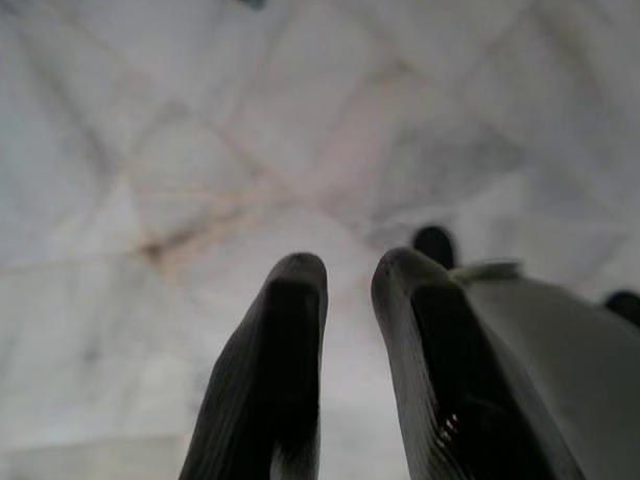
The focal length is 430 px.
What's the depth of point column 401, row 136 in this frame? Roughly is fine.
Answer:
64 cm
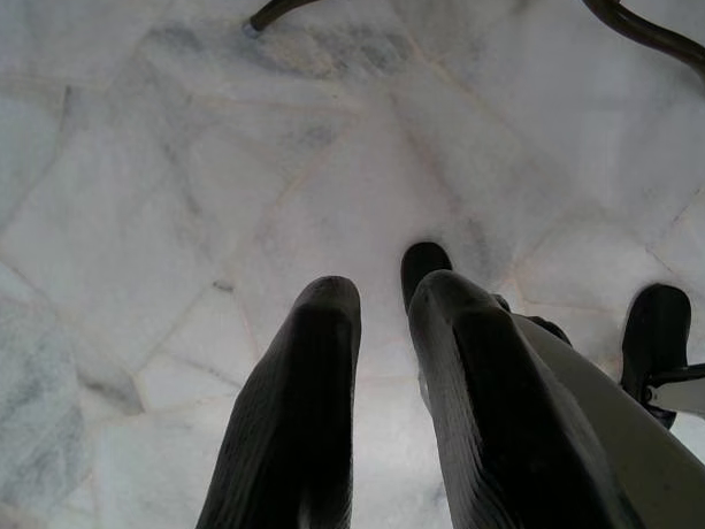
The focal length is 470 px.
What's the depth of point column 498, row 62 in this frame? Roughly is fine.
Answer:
64 cm
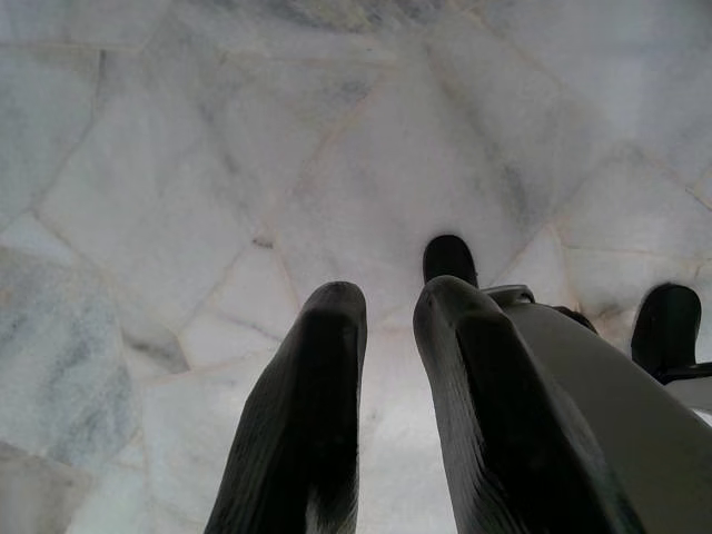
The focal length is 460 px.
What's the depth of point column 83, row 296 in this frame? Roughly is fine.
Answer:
72 cm
